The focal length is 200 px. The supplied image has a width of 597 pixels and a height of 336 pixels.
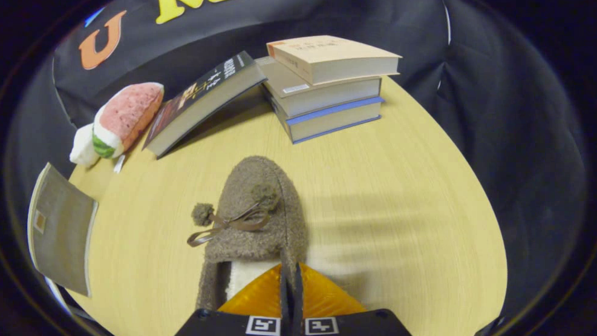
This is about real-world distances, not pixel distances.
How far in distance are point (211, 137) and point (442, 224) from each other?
0.385 meters

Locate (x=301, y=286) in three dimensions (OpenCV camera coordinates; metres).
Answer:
(0.002, 0.082, 0.099)

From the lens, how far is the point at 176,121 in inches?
11.02

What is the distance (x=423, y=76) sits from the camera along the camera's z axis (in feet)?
1.955

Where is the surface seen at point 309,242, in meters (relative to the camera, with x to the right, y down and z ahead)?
(0.011, 0.083, 0.176)

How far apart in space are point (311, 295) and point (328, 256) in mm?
78

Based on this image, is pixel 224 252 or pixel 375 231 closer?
pixel 224 252

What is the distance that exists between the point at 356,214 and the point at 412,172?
0.341 feet

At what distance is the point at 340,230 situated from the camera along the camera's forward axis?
0.182m

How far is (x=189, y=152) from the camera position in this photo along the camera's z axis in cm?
30.8

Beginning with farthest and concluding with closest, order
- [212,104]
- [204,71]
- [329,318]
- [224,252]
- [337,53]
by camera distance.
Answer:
[204,71], [212,104], [337,53], [224,252], [329,318]

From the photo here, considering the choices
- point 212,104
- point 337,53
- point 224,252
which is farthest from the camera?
point 212,104

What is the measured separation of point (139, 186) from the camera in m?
0.267

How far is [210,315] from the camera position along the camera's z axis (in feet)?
0.179

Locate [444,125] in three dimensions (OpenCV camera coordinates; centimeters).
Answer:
(62.1, -22.1, 63.7)

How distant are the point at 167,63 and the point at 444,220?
0.856 metres

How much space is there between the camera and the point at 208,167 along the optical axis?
10.74 inches

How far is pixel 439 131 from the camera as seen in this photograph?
0.276 metres

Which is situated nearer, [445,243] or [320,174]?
[445,243]

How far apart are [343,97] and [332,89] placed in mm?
24

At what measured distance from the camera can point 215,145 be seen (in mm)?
308

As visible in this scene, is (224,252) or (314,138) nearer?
(224,252)

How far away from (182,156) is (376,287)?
0.357 metres
